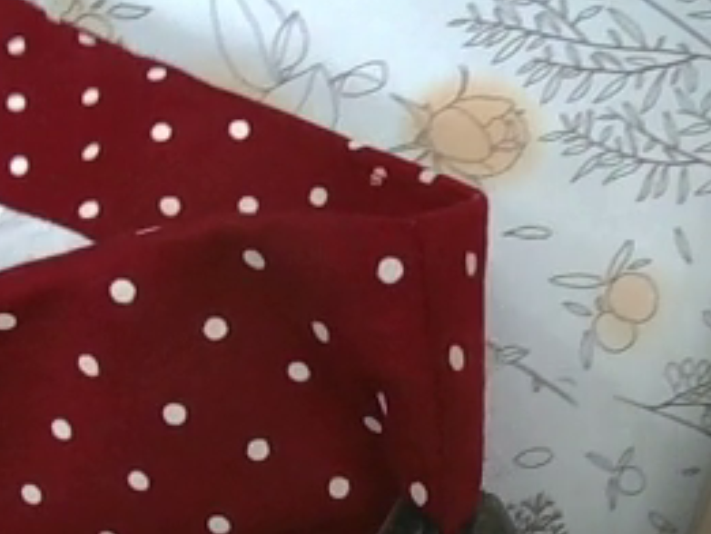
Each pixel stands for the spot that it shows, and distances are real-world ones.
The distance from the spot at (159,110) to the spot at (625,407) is 4 inches.
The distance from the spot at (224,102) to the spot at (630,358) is 4 inches.
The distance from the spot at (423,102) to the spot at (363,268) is 3 inches.
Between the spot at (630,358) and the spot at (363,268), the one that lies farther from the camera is the spot at (630,358).
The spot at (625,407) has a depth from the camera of 8 inches.
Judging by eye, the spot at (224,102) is 8 inches from the camera.
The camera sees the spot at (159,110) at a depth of 8 inches.
